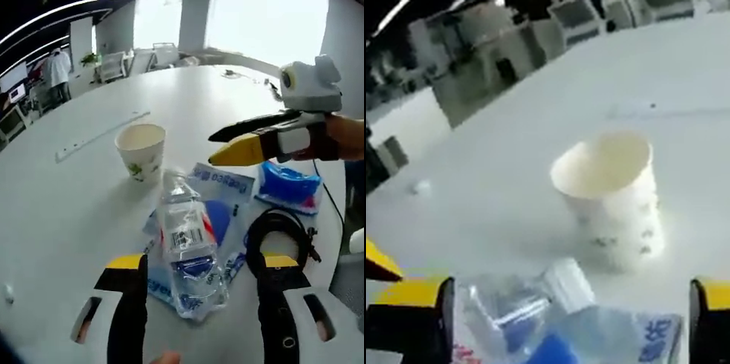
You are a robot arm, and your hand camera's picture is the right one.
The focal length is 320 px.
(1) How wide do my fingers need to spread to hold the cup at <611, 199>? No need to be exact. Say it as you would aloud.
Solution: Five centimetres
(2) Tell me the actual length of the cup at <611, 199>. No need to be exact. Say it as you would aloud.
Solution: Ten centimetres
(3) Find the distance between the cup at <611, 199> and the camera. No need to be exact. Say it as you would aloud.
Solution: Seventeen centimetres
